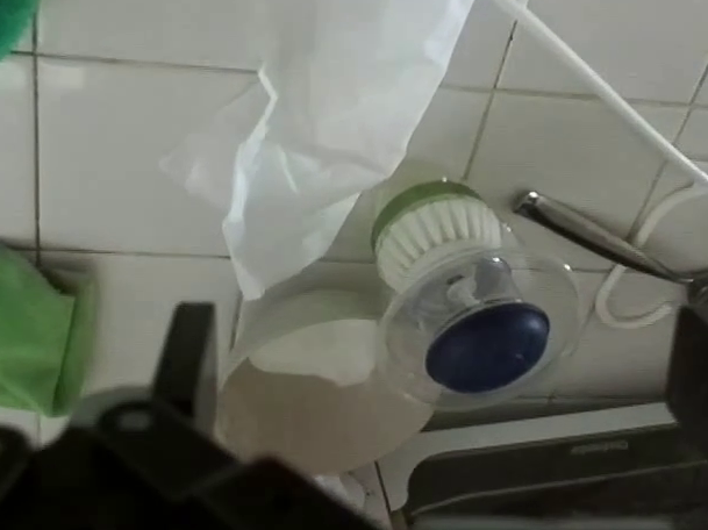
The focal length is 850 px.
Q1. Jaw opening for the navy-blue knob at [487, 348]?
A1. roughly 57 millimetres

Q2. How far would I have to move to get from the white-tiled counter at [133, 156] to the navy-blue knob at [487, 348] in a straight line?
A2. They're about 194 millimetres apart.

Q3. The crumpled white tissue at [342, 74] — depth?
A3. Its depth is about 391 millimetres.

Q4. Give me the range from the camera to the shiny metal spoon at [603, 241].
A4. 490 millimetres from the camera.

